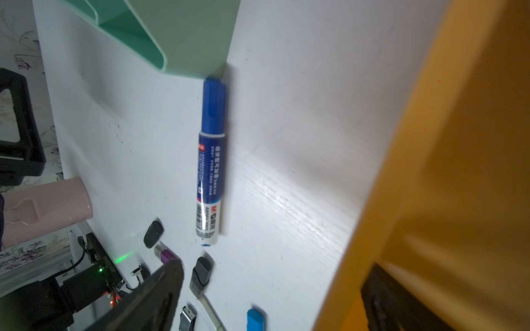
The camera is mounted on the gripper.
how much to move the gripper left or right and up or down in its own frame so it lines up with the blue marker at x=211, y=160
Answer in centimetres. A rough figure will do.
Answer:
left by 4; up by 3
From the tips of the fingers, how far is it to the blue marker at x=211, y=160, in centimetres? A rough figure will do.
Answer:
8
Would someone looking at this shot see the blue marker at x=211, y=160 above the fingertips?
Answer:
yes
